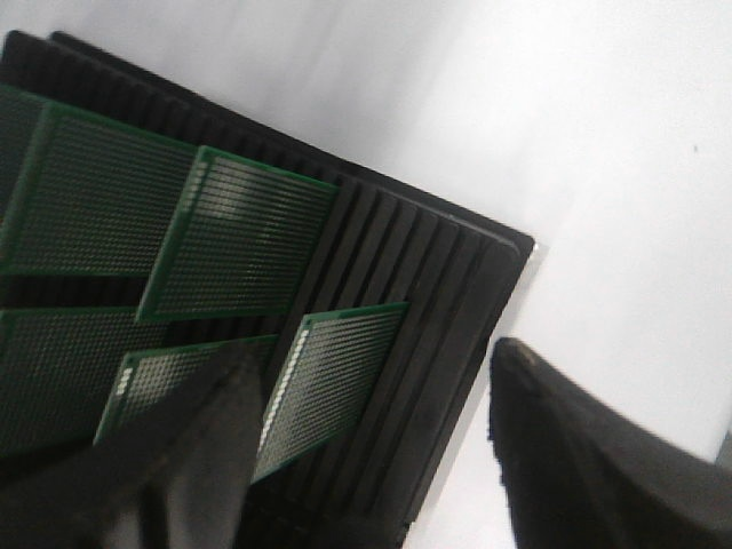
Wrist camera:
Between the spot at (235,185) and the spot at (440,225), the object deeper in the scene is the spot at (440,225).
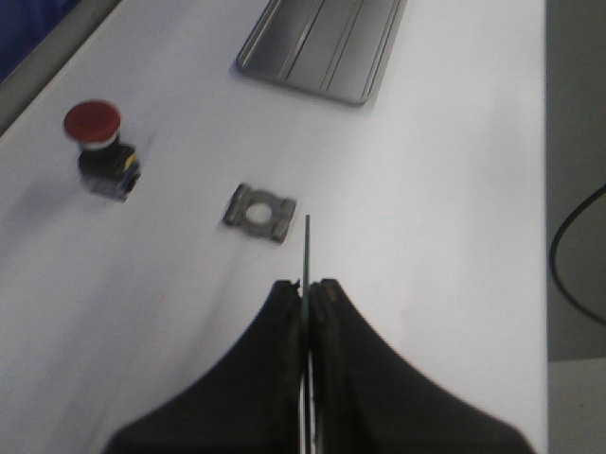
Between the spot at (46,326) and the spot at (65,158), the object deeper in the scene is the spot at (65,158).
